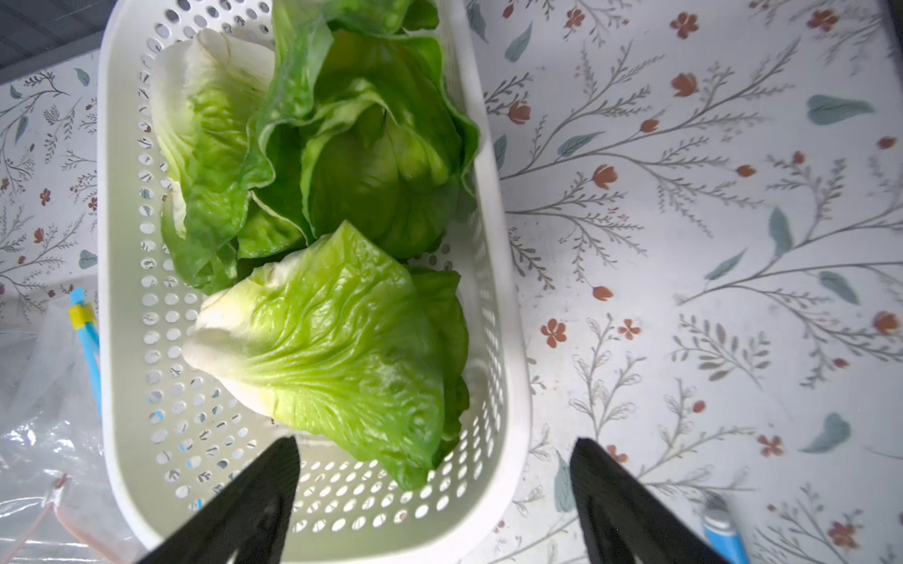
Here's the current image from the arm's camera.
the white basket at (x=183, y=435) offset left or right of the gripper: 169 mm to the left.
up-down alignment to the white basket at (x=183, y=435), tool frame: 94 mm down.
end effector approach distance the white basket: 79 mm.
